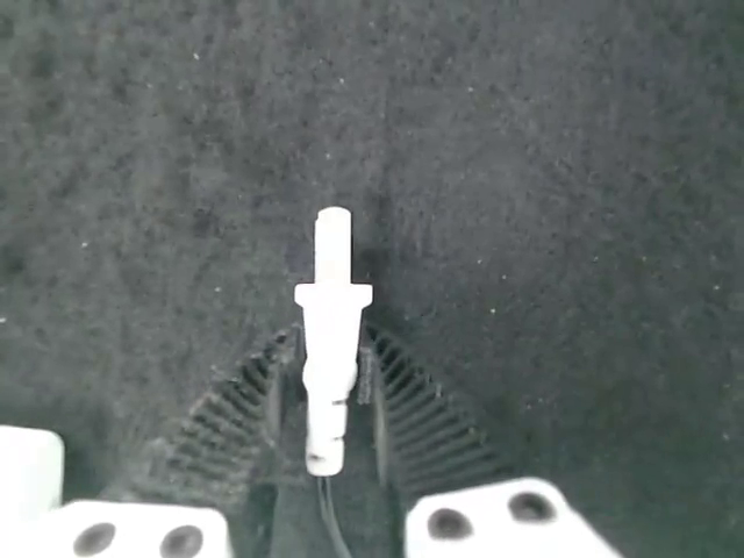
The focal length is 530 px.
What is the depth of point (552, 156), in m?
0.120
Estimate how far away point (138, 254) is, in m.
0.120
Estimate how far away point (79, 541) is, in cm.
7.1
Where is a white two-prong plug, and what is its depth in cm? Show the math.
Pixel: (331, 297)
Endpoints: (333, 207), (333, 474)
Apparent size = 474 - 207 = 267 px
Physical size ≈ 5.8 cm
Distance from the camera = focal length · physical size / apparent size = 530 · 5.8 / 267 = 11.5 cm
